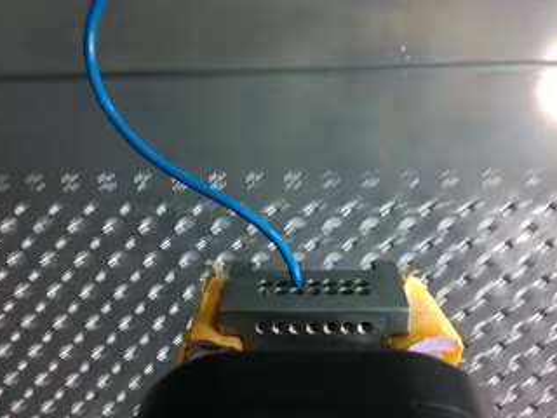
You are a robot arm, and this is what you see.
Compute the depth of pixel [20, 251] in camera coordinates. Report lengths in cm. 30.4 cm
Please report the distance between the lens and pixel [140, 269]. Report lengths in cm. 29.7 cm
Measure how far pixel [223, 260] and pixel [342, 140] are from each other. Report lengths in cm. 9.2 cm
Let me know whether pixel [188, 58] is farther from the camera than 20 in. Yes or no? No
